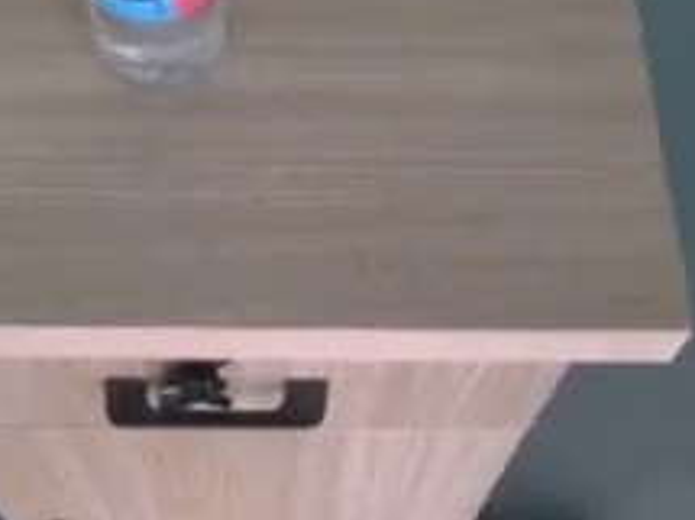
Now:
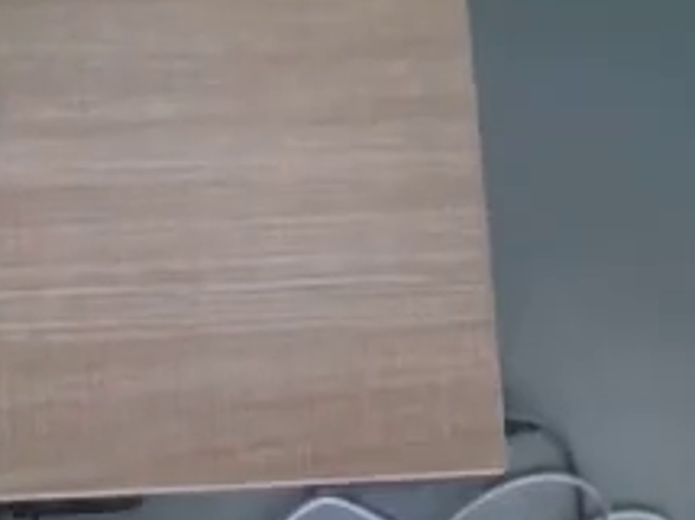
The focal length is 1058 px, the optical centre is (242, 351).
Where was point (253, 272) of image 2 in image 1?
[452, 163]
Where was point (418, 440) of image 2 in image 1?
[608, 305]
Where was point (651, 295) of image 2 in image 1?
out of view
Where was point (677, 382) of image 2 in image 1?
out of view
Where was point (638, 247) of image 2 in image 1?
out of view
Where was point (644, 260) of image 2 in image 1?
out of view
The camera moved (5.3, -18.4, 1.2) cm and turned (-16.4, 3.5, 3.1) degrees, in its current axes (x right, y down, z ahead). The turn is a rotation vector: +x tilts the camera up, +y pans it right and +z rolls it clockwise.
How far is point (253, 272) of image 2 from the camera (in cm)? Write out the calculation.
Same point in image 1: (452, 163)
Lens distortion: small
Corrected for the turn = (452, 163) rotated by (16.4, -3.5, -3.1) degrees = (383, -183)
Parallax in y = -183 - 272 = -455 px
Pixels from centre = -183 - 351 = -534 px
Depth = (focal length · move down - pixels from centre · move ahead) / parallax = (1058 · (-18.4) - (-534) · 1.2) / (-455) = (-19467.2 - (-640.8)) / (-455) = -18826.4 / (-455) = 41.4 cm
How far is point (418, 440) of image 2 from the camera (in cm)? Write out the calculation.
Same point in image 1: (608, 305)
Lens distortion: small
Corrected for the turn = (608, 305) rotated by (16.4, -3.5, -3.1) degrees = (544, -26)
Parallax in y = -26 - 440 = -466 px
Pixels from centre = -26 - 351 = -377 px
Depth = (focal length · move down - pixels from centre · move ahead) / parallax = (1058 · (-18.4) - (-377) · 1.2) / (-466) = (-19467.2 - (-452.4)) / (-466) = -19014.8 / (-466) = 40.8 cm
